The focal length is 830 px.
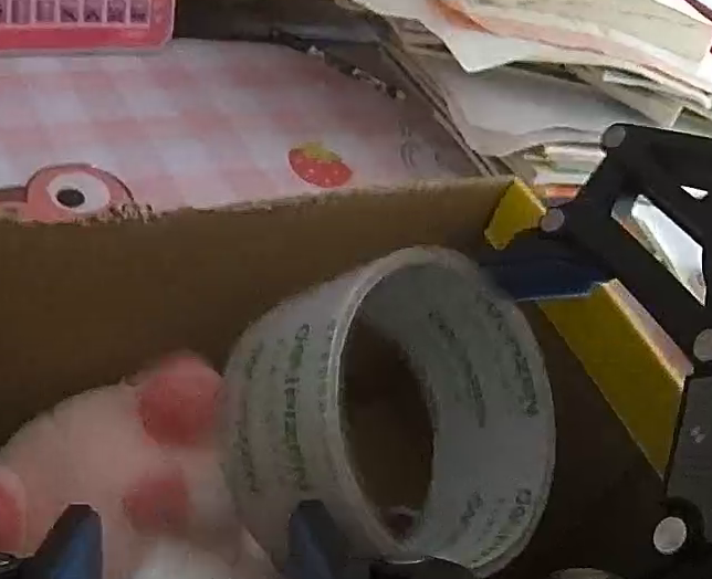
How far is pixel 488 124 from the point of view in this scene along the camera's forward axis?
46.7 cm

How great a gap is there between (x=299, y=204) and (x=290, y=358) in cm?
5.5

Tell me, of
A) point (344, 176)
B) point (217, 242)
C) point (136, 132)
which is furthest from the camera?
point (344, 176)

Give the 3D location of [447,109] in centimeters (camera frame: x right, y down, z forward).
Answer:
(5.8, -10.9, 49.6)

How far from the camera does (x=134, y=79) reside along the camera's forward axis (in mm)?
465

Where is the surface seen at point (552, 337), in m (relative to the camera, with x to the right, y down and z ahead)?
(0.064, 0.015, 0.263)

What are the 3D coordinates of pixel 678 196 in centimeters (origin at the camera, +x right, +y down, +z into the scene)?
(7.7, -2.2, 18.4)

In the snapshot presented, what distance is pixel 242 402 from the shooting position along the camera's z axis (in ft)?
0.653

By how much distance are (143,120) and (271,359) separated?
28.0cm

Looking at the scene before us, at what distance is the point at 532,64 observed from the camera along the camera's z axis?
0.484 metres

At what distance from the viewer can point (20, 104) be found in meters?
0.411

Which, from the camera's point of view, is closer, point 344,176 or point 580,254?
point 580,254

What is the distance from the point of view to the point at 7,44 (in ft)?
1.431

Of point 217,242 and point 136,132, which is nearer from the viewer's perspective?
point 217,242

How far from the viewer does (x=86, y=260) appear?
0.204 m

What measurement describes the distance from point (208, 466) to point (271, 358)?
0.033m

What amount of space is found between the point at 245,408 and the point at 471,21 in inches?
12.86

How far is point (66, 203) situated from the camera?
36.8 centimetres

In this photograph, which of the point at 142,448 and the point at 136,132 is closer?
the point at 142,448

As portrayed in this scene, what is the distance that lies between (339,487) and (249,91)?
0.372 metres

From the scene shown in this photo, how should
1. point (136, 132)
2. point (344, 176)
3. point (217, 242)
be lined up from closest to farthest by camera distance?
point (217, 242)
point (136, 132)
point (344, 176)

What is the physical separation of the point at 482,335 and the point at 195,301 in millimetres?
83

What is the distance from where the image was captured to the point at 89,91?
1.449 ft
